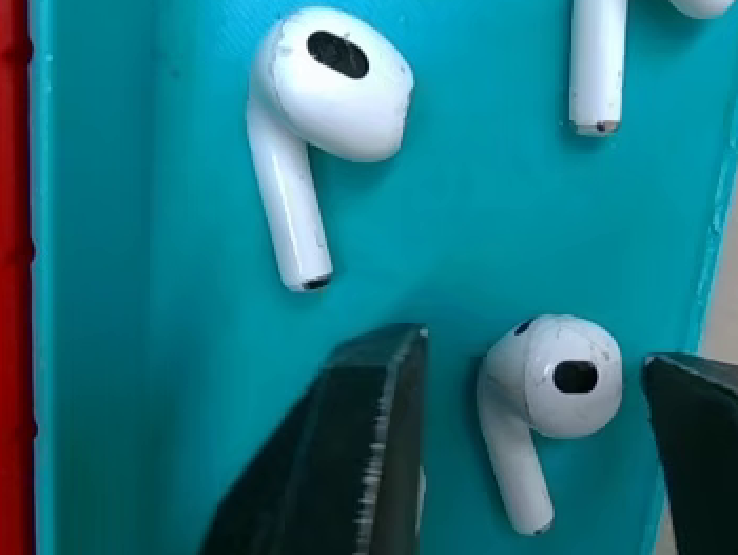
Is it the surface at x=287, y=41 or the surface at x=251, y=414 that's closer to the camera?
surface at x=287, y=41
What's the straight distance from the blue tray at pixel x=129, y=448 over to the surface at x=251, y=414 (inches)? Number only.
0.6
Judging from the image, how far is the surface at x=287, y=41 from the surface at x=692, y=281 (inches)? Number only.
2.3
